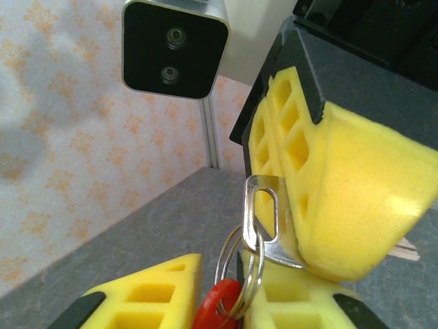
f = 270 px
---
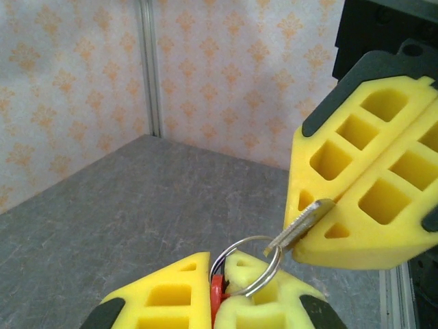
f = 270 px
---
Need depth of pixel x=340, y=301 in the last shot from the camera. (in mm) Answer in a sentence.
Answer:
Pixel x=340, y=301 in the last shot lies at roughly 400 mm from the camera.
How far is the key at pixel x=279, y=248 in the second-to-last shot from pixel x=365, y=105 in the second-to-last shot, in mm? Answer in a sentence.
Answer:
The key at pixel x=279, y=248 in the second-to-last shot and pixel x=365, y=105 in the second-to-last shot sit about 41 mm from each other.
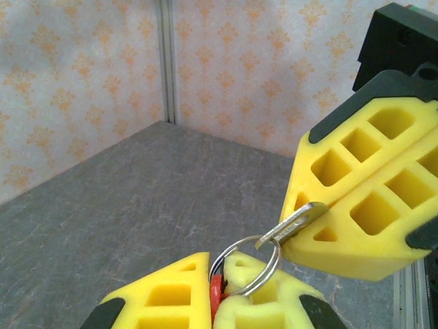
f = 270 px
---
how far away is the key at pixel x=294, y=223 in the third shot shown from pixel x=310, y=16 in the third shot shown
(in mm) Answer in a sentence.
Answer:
The 3D distance between pixel x=310, y=16 in the third shot shown and the key at pixel x=294, y=223 in the third shot shown comes to 658 mm.
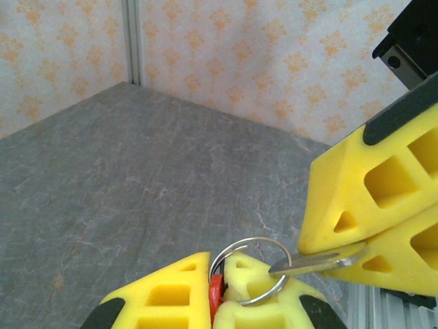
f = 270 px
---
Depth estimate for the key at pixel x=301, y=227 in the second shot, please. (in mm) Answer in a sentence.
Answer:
The key at pixel x=301, y=227 in the second shot is at a depth of 77 mm.
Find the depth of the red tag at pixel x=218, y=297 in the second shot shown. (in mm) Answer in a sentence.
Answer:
The photo places the red tag at pixel x=218, y=297 in the second shot shown at a depth of 71 mm.
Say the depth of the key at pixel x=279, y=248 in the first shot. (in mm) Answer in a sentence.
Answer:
The key at pixel x=279, y=248 in the first shot appears at a camera distance of 67 mm.
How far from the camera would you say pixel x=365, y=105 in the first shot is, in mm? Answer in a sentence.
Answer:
Relative to the camera, pixel x=365, y=105 in the first shot sits at a depth of 66 mm.
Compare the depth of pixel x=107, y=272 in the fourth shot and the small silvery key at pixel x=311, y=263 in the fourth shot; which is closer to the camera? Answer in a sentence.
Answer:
Looking at pixel x=107, y=272 in the fourth shot and the small silvery key at pixel x=311, y=263 in the fourth shot, what sits nearer the lens is the small silvery key at pixel x=311, y=263 in the fourth shot.
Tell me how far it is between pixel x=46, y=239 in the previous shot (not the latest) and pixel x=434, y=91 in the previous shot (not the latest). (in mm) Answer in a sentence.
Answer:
A straight line from pixel x=46, y=239 in the previous shot (not the latest) to pixel x=434, y=91 in the previous shot (not the latest) would be 555 mm long.
